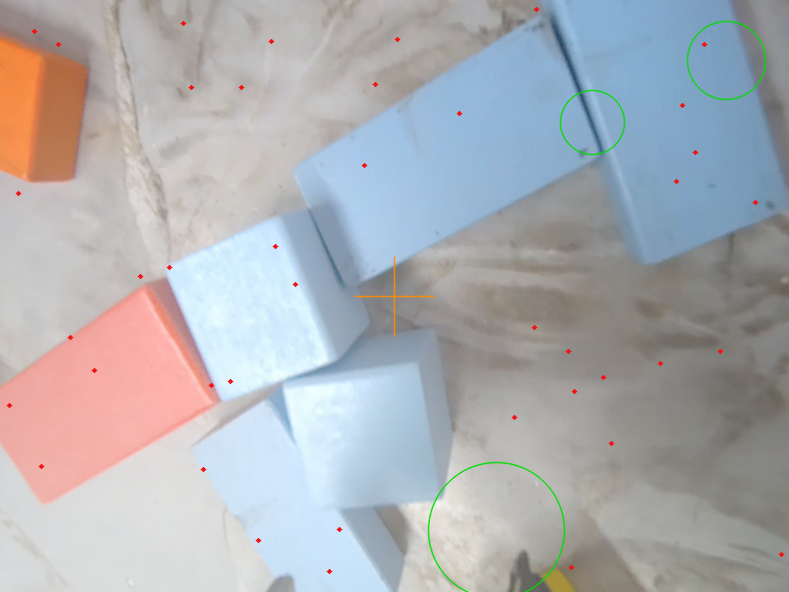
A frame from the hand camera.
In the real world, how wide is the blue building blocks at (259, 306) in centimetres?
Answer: 3.3 cm.
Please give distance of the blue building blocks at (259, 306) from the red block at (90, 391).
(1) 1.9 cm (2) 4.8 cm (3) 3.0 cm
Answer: (2) 4.8 cm
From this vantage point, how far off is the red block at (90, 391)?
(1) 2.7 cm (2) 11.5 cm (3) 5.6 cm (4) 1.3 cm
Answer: (2) 11.5 cm
